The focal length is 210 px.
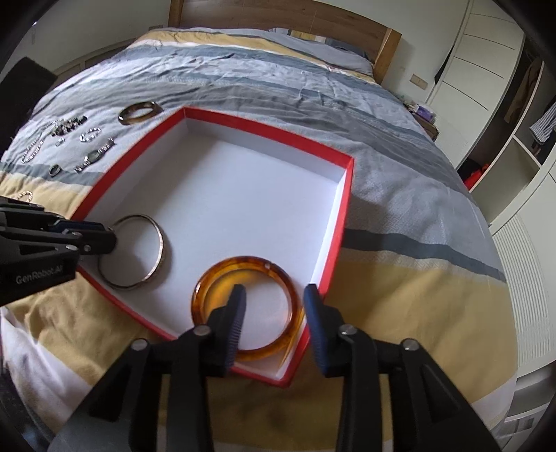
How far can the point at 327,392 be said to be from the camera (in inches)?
4.51

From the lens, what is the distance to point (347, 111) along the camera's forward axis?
0.419m

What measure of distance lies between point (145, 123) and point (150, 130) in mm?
119

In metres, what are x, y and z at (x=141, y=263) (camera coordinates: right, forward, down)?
(-0.107, 0.147, 0.023)

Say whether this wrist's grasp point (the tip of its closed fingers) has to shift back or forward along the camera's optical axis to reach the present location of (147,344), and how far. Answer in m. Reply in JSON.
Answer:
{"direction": "back", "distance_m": 0.068}

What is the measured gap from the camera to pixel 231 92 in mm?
355

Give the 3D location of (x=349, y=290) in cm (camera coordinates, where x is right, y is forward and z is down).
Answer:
(6.1, 16.2, 4.5)

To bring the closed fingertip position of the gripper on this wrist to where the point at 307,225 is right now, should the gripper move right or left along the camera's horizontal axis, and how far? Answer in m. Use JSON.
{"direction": "right", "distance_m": 0.028}

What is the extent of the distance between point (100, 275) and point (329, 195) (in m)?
0.232

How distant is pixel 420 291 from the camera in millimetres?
165

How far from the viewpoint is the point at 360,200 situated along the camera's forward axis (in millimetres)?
225

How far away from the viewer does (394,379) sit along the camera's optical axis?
0.051 m

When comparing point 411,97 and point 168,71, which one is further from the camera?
point 411,97

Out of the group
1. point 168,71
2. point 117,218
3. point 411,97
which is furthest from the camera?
point 411,97

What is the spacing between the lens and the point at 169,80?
1.259ft

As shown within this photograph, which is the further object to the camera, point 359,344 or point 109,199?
point 109,199

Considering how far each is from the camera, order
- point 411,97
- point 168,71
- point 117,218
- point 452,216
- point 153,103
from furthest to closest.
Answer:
point 411,97, point 168,71, point 153,103, point 452,216, point 117,218

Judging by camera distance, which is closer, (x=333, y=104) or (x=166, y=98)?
(x=166, y=98)

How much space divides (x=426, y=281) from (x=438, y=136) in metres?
1.677

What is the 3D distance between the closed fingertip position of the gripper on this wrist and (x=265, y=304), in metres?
0.027

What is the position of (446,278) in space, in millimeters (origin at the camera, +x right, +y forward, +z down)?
(193, 178, 50)

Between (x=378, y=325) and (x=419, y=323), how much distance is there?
46 millimetres

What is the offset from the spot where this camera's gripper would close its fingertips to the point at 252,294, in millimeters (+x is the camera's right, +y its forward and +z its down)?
(-18, 24, 8)

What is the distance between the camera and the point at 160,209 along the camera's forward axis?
0.175 m

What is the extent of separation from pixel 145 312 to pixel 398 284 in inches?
8.38

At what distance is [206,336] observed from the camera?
0.231 ft

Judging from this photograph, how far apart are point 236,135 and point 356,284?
19.6 centimetres
